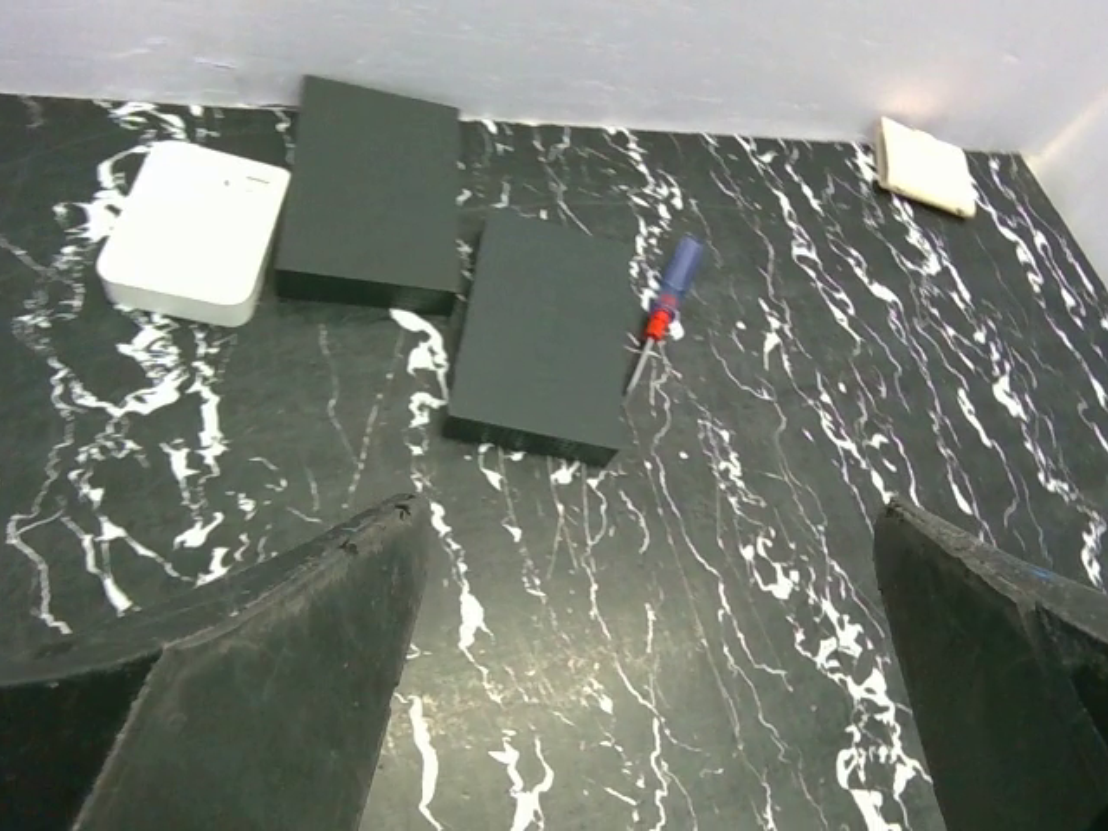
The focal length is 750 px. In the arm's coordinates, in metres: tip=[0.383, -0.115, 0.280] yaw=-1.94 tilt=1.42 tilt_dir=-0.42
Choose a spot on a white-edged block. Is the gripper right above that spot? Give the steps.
White-edged block: at (182, 258)
Spot straight below the gripper: (446, 718)
Error right in the image ≈ -0.175 m
Error up in the image ≈ 0.217 m
Image right, in the arm's axes = (cos(yaw), sin(yaw)) = (cos(-1.94), sin(-1.94)) = (-0.361, -0.933)
Image up, in the arm's axes = (-sin(yaw), cos(yaw)) = (0.933, -0.361)
Move = error right * image right + error up * image up = -0.175 * (-0.361, -0.933) + 0.217 * (0.933, -0.361) = (0.266, 0.085) m
Target = tip + move = (0.383, -0.115) + (0.266, 0.085) = (0.649, -0.030) m
Length of the move = sqrt(0.266^2 + 0.085^2) = 0.279 m
Lined up (within 0.02 m)? 0.279 >= 0.02, so no
